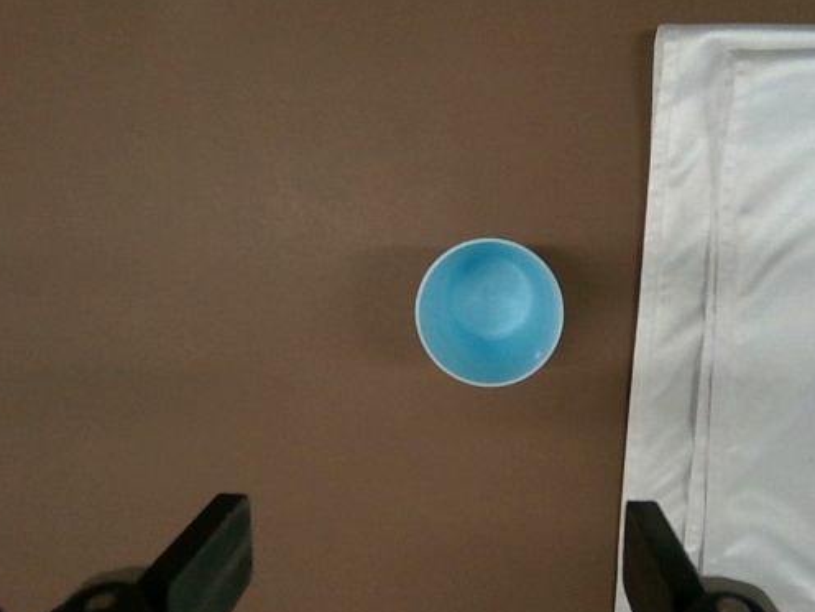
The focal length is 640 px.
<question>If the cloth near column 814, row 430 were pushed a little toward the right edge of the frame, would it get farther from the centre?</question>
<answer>Yes.</answer>
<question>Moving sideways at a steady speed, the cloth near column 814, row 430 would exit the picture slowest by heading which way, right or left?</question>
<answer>Left.</answer>
